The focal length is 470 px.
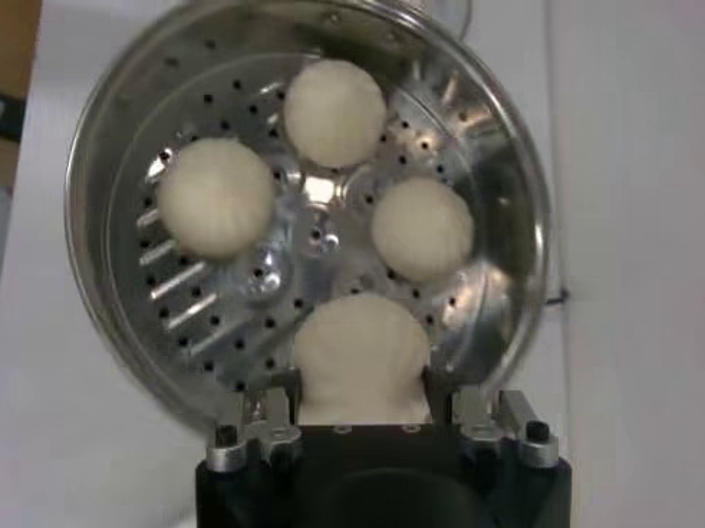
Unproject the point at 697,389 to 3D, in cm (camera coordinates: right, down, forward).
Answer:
(30.5, 11.1, 41.8)

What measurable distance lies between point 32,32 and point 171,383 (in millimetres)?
1254

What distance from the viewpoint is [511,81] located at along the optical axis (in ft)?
1.984

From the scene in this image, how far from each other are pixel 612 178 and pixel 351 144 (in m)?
0.350

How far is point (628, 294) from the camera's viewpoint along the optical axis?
49.5 cm

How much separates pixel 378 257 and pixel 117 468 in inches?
11.85

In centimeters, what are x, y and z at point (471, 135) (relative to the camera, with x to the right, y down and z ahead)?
(9.0, -9.7, 36.0)

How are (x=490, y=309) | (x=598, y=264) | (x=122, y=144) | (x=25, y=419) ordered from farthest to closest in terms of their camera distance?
(x=598, y=264), (x=25, y=419), (x=490, y=309), (x=122, y=144)

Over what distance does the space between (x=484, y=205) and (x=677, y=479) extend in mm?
315

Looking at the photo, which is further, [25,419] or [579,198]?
[579,198]

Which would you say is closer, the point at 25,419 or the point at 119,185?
the point at 119,185

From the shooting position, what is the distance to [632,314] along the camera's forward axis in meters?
0.487

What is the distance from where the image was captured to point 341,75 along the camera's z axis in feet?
1.076

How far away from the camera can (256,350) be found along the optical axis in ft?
1.048

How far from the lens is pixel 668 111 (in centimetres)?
47.4

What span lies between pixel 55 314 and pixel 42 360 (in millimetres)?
42

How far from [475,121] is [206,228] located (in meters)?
0.209

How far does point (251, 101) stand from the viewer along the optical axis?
13.99 inches

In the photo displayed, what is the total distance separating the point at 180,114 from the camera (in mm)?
337

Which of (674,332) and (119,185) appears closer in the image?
(119,185)

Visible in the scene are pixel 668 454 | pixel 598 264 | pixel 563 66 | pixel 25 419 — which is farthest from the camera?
pixel 563 66

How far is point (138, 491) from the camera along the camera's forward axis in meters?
0.412

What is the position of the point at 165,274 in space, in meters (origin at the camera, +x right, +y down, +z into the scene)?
(-0.124, 0.007, 0.312)
